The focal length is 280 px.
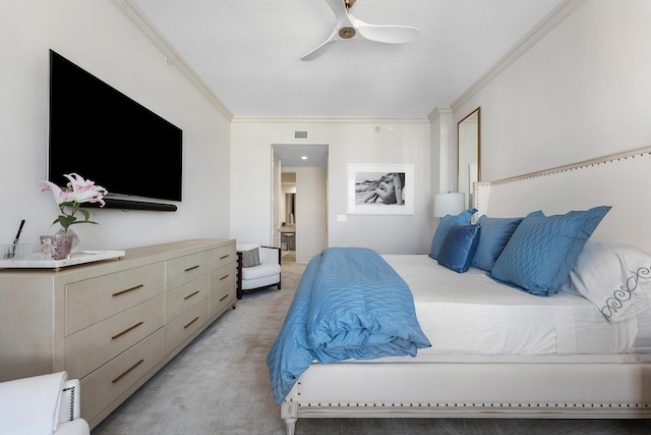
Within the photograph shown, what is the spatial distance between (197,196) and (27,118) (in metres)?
1.96

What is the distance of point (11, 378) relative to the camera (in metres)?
1.08

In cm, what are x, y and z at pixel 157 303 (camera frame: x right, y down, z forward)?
(-106, 54, 174)

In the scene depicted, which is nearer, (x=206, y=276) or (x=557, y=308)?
(x=557, y=308)

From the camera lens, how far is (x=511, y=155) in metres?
2.75

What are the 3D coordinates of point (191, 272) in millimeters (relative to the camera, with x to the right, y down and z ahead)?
(-1050, 431, 2170)

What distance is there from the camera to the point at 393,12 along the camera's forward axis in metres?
2.19

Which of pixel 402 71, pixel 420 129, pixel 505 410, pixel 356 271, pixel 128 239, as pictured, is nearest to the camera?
pixel 505 410

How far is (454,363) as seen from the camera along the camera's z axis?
4.42 ft

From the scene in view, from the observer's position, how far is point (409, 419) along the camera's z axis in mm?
1483

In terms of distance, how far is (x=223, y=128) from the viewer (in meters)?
4.21

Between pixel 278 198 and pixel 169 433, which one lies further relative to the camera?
pixel 278 198

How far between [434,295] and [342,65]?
2.54 metres

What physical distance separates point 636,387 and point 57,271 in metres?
2.62

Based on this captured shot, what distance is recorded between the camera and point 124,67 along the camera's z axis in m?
2.12

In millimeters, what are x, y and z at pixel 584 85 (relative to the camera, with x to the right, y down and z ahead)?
(1820, -929, 1942)

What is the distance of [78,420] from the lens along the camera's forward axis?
810 mm

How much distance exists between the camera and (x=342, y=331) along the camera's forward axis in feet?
4.10

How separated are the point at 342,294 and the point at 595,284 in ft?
4.23

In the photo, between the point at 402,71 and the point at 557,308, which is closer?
the point at 557,308

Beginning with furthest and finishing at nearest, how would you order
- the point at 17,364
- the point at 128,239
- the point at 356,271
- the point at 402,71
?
the point at 402,71, the point at 128,239, the point at 356,271, the point at 17,364

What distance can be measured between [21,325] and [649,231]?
2.96m

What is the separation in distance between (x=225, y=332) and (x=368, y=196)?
2955 mm
